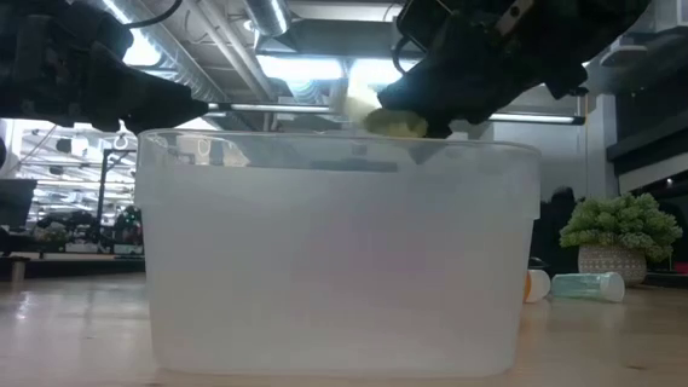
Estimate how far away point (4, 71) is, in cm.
35.9
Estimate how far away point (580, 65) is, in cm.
35.1
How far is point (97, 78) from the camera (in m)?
0.338
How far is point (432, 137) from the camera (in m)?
0.311
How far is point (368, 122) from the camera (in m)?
0.277
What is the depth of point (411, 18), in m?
0.320
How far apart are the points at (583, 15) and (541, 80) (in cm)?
6.5
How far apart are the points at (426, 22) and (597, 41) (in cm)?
16.0
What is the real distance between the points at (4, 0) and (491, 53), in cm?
44.8
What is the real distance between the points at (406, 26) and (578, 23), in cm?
15.2
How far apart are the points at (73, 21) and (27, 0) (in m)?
0.057
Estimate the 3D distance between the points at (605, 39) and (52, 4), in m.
0.535
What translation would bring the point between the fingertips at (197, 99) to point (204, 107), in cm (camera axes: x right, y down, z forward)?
-0.1, 0.2, 1.8
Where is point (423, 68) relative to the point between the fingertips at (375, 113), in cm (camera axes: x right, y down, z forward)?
3.2, -2.8, -0.7
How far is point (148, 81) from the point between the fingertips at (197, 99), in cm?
4.4
